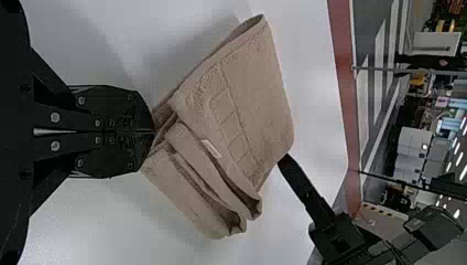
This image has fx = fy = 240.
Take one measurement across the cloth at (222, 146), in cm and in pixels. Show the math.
Physical size ≈ 18.7 cm
Endpoints: (169, 199), (282, 88)
Size in pixels = √((282 - 169)² + (199 - 88)²) = 158 px
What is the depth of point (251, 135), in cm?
28.3
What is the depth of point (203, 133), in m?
0.222
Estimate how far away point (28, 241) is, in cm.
16.6
